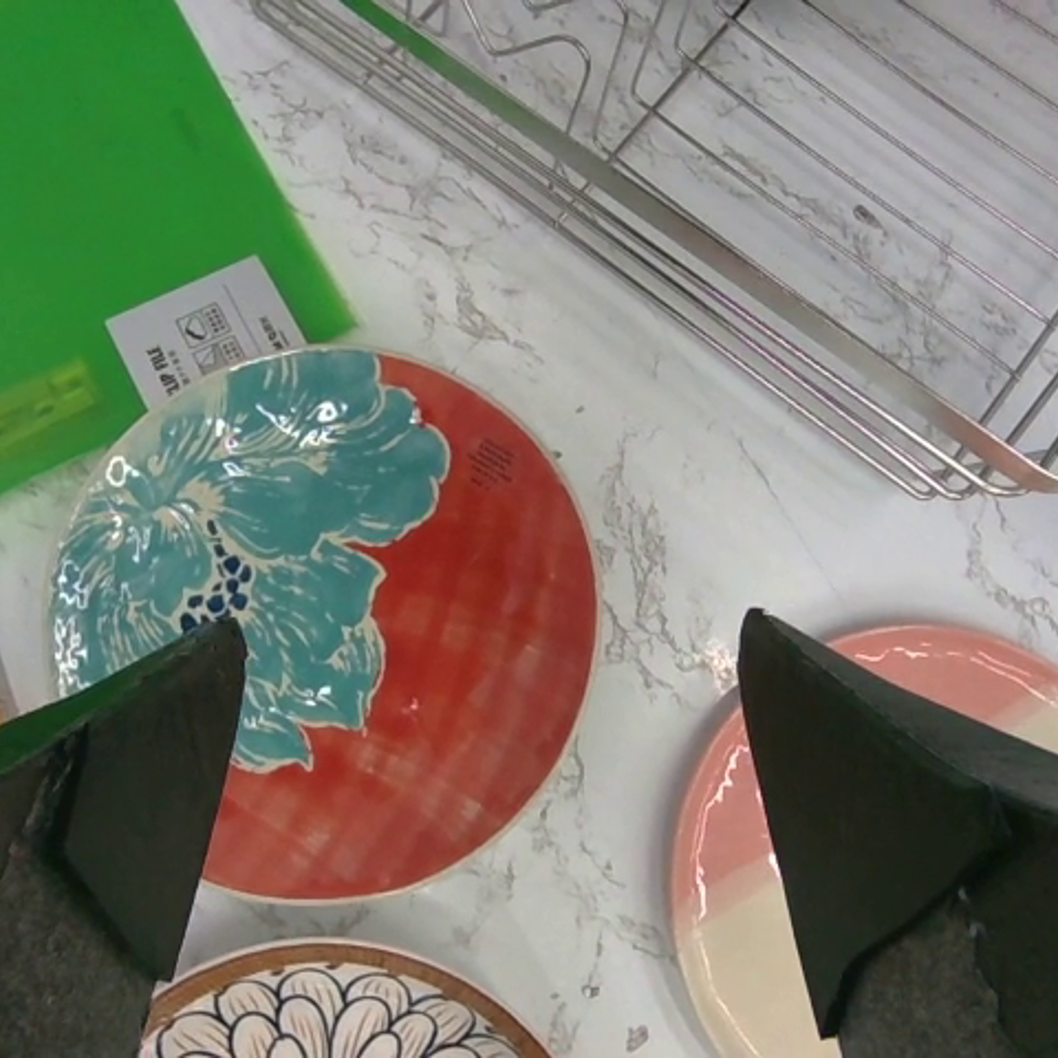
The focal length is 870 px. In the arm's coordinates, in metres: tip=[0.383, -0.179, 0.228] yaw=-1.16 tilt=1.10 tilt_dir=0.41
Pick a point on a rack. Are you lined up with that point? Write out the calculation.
Rack: pixel (909, 208)
Where the gripper would land if lowered straight down: (494, 689)
Gap right in the picture ≈ 0.194 m
Gap up in the picture ≈ 0.220 m
Picture right, in the arm's axes = (cos(yaw), sin(yaw)) = (cos(-1.16), sin(-1.16)) = (0.399, -0.917)
Picture up, in the arm's axes = (-sin(yaw), cos(yaw)) = (0.917, 0.399)
Move = gap right · picture right + gap up · picture up = 0.194 · (0.399, -0.917) + 0.220 · (0.917, 0.399) = (0.279, -0.090) m
Goal = tip + move = (0.383, -0.179) + (0.279, -0.090) = (0.662, -0.269) m
Distance to move = √(0.279² + (-0.090)²) = 0.293 m
Lined up (within 0.02 m)? 0.293 ≥ 0.02, so no
